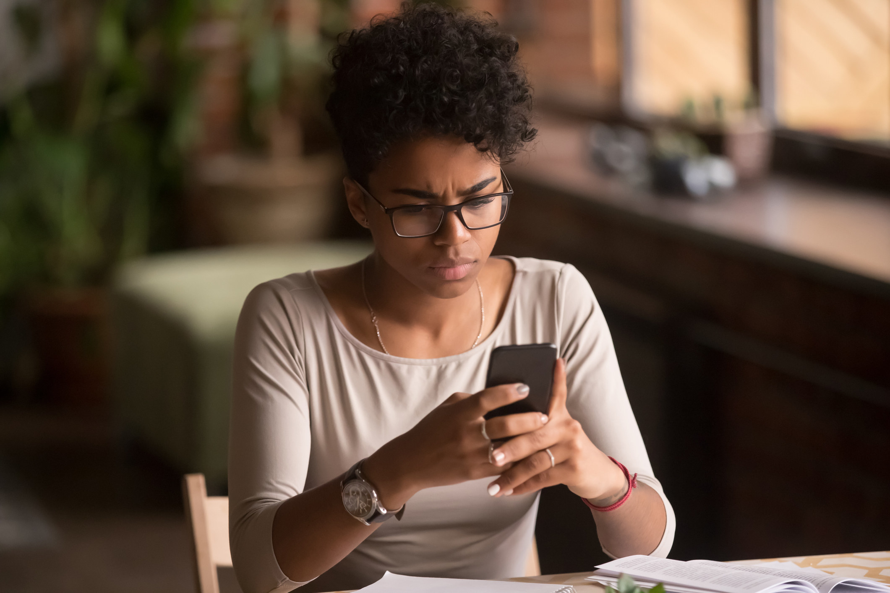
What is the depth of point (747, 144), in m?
5.472
